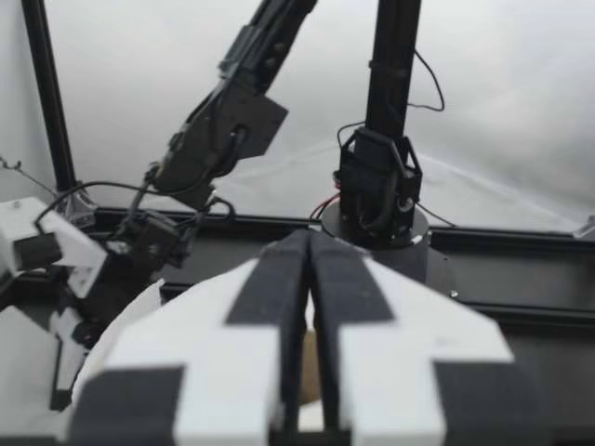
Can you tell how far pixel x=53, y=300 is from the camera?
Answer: about 604 mm
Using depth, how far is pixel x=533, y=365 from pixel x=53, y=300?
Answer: about 470 mm
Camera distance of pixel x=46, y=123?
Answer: about 670 mm
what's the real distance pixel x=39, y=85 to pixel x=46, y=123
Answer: about 42 mm
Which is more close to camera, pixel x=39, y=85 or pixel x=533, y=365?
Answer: pixel x=533, y=365
